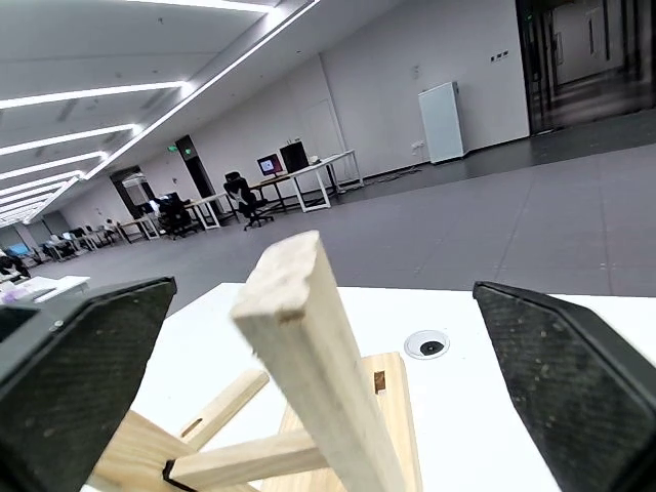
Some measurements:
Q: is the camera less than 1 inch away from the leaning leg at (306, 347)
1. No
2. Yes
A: 1
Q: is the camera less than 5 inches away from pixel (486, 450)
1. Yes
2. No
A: 2
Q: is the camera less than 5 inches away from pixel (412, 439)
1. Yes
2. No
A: 2
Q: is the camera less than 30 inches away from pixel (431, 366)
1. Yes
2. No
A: 1
